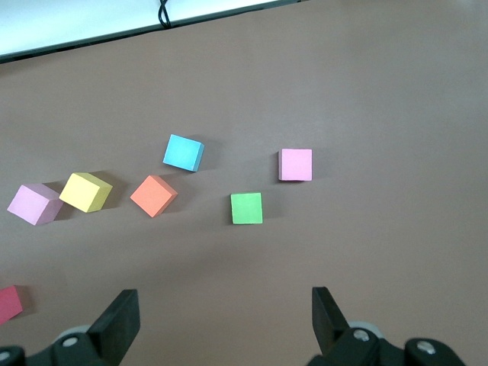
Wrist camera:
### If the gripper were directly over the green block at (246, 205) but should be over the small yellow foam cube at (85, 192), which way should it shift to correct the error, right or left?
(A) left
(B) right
(A)

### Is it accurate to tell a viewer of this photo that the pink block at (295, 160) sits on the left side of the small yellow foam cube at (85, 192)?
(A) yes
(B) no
(B)

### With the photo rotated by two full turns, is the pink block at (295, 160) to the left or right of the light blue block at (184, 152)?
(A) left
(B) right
(B)

